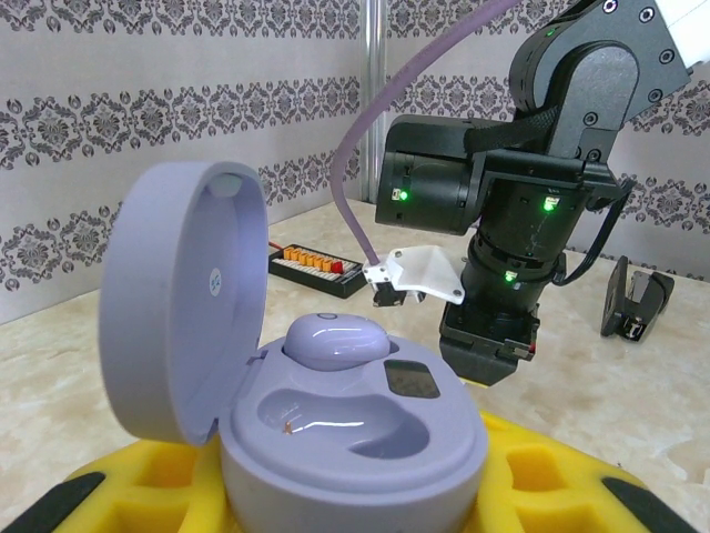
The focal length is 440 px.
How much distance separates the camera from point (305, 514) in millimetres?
50

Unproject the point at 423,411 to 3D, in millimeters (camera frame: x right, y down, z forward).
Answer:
(11, 21, 65)

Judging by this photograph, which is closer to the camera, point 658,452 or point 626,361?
point 658,452

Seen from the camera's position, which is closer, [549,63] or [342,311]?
[549,63]

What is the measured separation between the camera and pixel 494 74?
733mm

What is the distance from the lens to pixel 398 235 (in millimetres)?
731

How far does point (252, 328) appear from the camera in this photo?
0.096 meters

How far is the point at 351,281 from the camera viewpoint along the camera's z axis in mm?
548

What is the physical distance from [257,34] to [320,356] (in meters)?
0.706

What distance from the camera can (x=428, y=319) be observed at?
1.638 feet

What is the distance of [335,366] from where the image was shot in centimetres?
8.0

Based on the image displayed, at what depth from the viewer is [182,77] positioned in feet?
1.943

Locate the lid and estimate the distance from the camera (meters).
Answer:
(183,312), 0.068 meters

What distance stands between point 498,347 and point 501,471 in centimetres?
25.3

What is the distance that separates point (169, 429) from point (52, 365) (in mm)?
471

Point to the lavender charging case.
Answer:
[355,445]

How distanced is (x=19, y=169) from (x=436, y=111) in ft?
2.166

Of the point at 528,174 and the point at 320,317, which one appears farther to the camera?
the point at 528,174

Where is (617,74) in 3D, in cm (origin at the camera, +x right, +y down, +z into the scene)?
(12.7, -9.2, 20.3)
